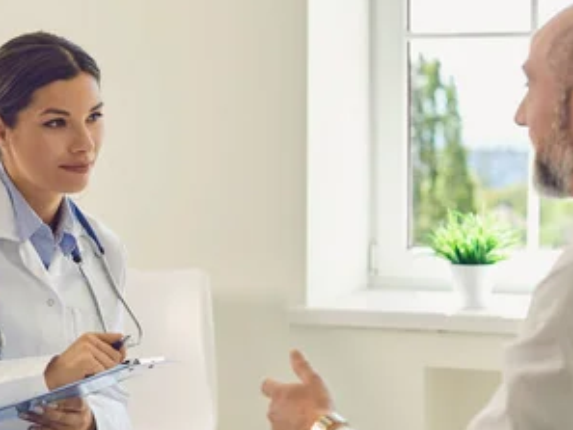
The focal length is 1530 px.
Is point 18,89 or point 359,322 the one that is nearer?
point 18,89

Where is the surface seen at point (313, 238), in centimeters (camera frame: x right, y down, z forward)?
(6, 5, 350)

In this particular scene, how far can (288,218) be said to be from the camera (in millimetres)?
3484

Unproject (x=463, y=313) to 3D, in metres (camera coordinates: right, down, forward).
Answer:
(0.39, 0.22, 3.39)

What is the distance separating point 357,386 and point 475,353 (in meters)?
0.28

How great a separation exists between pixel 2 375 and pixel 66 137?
0.52 metres

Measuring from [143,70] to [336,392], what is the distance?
2.87 feet

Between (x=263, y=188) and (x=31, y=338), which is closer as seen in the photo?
(x=31, y=338)

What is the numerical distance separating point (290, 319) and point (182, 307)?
29cm

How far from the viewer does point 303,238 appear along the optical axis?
346 cm

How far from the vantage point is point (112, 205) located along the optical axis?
362cm

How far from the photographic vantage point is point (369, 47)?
3840 mm

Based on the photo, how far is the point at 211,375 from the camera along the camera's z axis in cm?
327

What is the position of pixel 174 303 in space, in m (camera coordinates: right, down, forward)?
(-0.24, 0.19, 3.32)

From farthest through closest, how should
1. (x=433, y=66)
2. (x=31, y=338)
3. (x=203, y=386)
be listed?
(x=433, y=66) → (x=203, y=386) → (x=31, y=338)

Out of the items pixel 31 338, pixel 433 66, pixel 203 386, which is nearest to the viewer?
pixel 31 338

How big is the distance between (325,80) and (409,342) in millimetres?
642

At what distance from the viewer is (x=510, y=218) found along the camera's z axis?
377 cm

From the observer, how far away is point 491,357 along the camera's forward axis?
133 inches

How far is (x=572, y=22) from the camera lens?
5.78 feet

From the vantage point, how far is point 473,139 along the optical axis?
3790mm

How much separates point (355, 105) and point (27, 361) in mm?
1744

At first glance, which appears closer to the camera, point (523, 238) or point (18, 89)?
point (18, 89)
